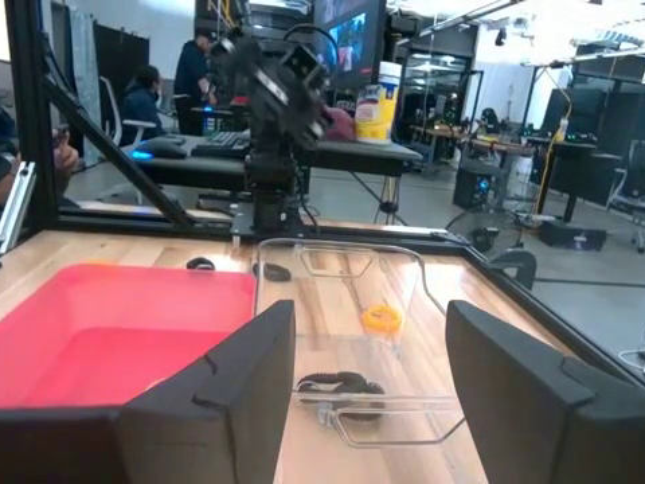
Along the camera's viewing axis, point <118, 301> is 44.8 centimeters out.
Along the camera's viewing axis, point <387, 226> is 91.0 centimeters out.
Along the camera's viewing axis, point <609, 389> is 6.1 centimeters out.
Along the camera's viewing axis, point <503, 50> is 500.9 centimeters out.
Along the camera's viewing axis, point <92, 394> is 36.1 centimeters out.
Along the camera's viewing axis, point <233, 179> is 107.4 centimeters out.
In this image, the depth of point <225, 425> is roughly 5.5 centimeters.
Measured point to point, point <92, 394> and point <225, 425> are 36.8 centimeters apart.
